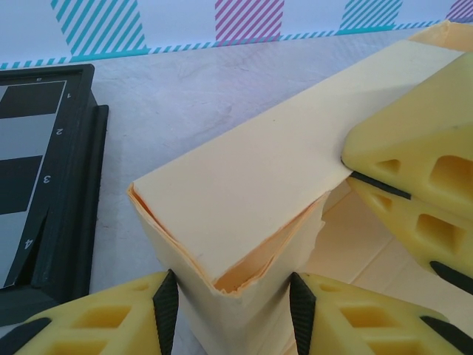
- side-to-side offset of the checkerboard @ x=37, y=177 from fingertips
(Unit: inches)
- 4.2 inches to the left
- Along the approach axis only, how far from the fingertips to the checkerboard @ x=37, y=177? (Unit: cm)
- 7.4 centimetres
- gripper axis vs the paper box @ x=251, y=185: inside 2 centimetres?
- nope
